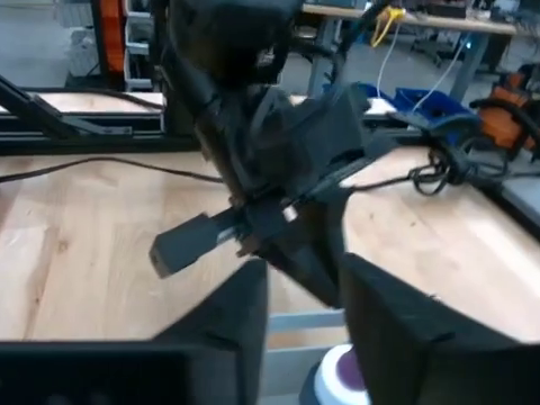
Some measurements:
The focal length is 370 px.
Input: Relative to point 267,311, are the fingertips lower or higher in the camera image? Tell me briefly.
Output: In the camera image, the fingertips appear higher than point 267,311.
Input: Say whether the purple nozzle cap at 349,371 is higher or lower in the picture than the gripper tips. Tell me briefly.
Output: The purple nozzle cap at 349,371 is lower in the picture.
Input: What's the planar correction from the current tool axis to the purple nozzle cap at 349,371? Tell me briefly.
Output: That's 0.9 inches right and 2.5 inches down.
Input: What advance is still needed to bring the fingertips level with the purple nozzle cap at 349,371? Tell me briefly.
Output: Still 0.9 inches.
